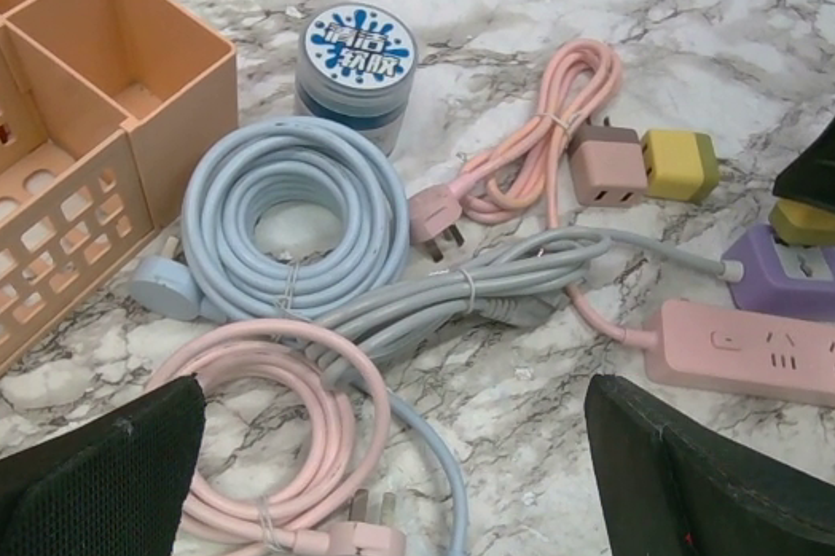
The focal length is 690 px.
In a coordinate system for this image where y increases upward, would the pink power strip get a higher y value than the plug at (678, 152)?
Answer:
no
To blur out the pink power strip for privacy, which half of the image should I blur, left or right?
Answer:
right
